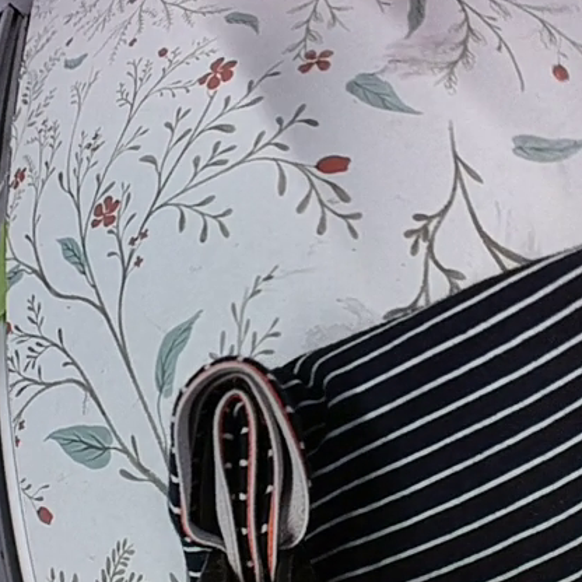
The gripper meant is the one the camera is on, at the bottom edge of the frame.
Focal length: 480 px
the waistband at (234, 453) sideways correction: 0.5 centimeters to the left
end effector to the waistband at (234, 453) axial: 0.9 centimeters
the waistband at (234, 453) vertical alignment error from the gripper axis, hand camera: 2.5 centimeters up
